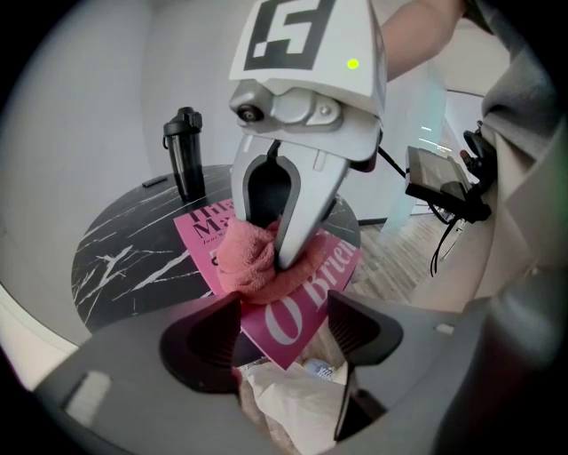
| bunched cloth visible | YES |
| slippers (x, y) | No slippers visible |
